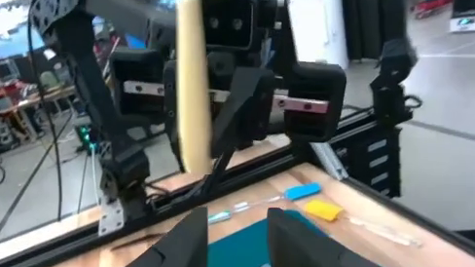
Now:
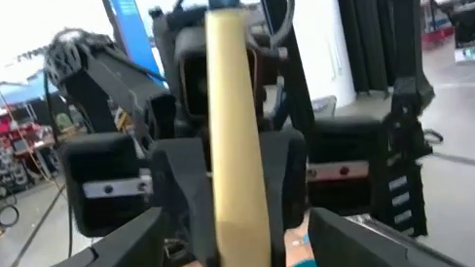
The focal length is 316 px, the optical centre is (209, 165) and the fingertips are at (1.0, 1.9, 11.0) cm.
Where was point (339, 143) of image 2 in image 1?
[309, 85]
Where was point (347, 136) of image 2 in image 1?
[317, 80]
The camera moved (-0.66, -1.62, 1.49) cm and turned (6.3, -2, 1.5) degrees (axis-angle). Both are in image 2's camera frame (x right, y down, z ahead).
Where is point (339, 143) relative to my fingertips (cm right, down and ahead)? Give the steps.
In image 1: (309, 85)
Lens distortion: small
With the camera's turn undone = (309, 85) rotated by (-6.3, 2, -1.5) degrees = (317, 118)
Shift in y = 118 - 143 = -25 px
Pixels from centre = 118 - 165 = -47 px
Depth = (focal length * move down - pixels from centre * move ahead) / shift = (316 * (-1.62) - (-47) * 1.49) / (-25) = (-511.92 - (-70.03)) / (-25) = -441.89 / (-25) = 17.7 cm
Right of the camera = (x - centre x) * depth / focal length = (339 - 209) * 17.7 / 316 = 7.3 cm
Down from the camera = (y - centre y) * depth / focal length = (143 - 165) * 17.7 / 316 = -1.2 cm
Offset = (right, down, depth) - fingertips = (7.3, -1.2, 17.7) - (1.0, 1.9, 11.0) = (6.3, -3.1, 6.7) cm
Between the fingers? no
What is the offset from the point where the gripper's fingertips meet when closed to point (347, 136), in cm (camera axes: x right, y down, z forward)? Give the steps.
In image 1: (317, 80)
Lens distortion: small
With the camera's turn undone = (317, 80) rotated by (-6.3, 2, -1.5) degrees = (325, 113)
Shift in y = 113 - 136 = -23 px
Pixels from centre = 113 - 165 = -52 px
Depth = (focal length * move down - pixels from centre * move ahead) / shift = (316 * (-1.62) - (-52) * 1.49) / (-23) = (-511.92 - (-77.48)) / (-23) = -434.44 / (-23) = 18.9 cm
Right of the camera ~ 8.4 cm
Down from the camera ~ -1.7 cm
Offset = (right, down, depth) - fingertips = (8.4, -1.7, 18.9) - (1.0, 1.9, 11.0) = (7.4, -3.6, 7.9) cm
Between the fingers? no
